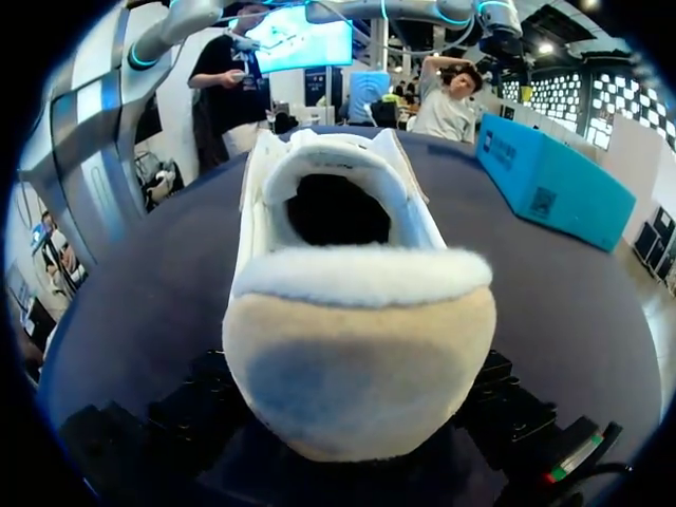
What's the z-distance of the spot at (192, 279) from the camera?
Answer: about 178 millimetres
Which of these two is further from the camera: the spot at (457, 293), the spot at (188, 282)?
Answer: the spot at (188, 282)
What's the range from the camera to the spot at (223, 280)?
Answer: about 179 millimetres
